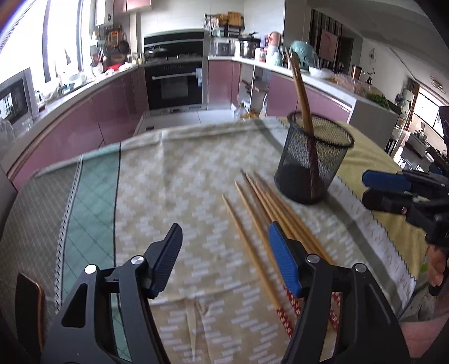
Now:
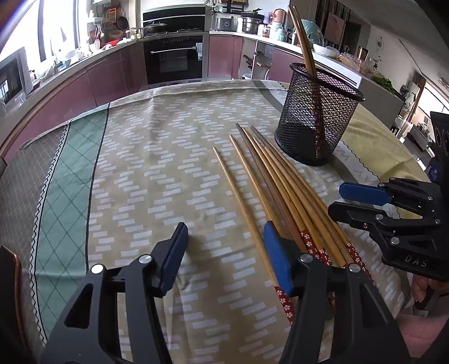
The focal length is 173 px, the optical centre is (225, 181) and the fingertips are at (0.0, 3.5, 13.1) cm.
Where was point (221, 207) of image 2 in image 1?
[230, 249]
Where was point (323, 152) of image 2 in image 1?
[317, 193]
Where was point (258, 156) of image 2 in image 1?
[260, 201]
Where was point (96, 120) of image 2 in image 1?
[109, 160]
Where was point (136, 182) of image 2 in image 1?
[156, 227]
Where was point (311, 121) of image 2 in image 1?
[307, 161]
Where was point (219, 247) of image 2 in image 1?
[231, 281]
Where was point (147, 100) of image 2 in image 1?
[157, 144]
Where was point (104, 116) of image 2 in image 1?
[117, 157]
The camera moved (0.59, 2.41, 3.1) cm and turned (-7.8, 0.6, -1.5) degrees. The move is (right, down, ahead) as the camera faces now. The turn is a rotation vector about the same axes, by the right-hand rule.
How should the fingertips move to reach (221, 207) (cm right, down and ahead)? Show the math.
In image 1: (230, 249)
Lens distortion: too large to triangulate
Depth by eye ≈ 14.1 cm
Right of the camera = (x − centre x) × depth / focal length = (221 − 225) × 14.1 / 173 = -0.3 cm
Down from the camera = (y − centre y) × depth / focal length = (207 − 181) × 14.1 / 173 = 2.1 cm
From the fingertips = (right, down, depth) − fingertips = (-0.3, 2.1, 14.1) − (0.0, 3.5, 13.1) = (-0.3, -1.4, 1.0) cm
Between the fingers? maybe
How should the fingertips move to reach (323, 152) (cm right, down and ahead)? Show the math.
In image 1: (317, 193)
Lens distortion: too large to triangulate
Depth by eye ≈ 16.9 cm
Right of the camera ≈ 10.9 cm
Down from the camera ≈ -3.3 cm
From the fingertips = (right, down, depth) − fingertips = (10.9, -3.3, 16.9) − (0.0, 3.5, 13.1) = (10.9, -6.8, 3.8) cm
Between the fingers? no
